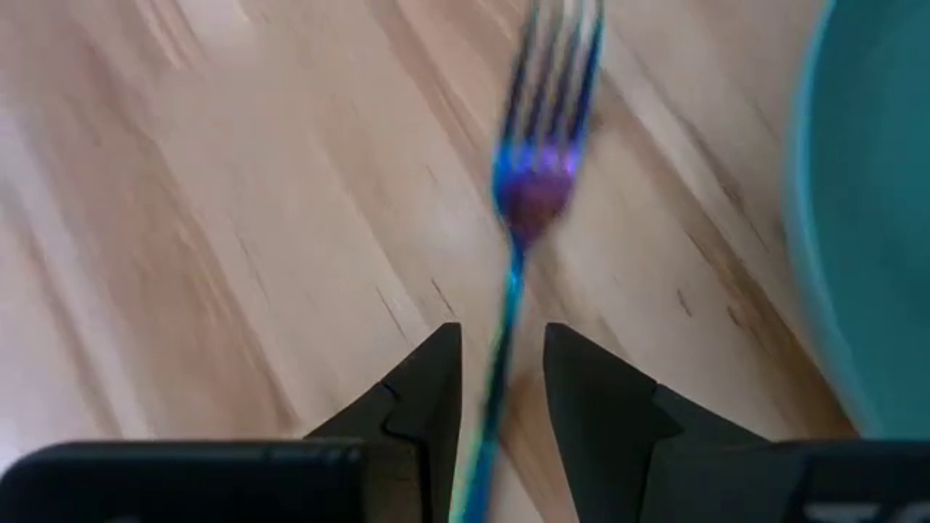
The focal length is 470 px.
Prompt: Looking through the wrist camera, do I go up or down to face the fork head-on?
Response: up

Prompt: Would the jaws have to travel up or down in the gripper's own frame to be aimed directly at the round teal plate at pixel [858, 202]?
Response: up

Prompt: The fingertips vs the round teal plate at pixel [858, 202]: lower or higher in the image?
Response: lower

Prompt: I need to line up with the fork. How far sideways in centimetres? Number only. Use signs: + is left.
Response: -1.2

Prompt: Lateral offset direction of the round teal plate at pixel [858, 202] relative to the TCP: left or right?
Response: right

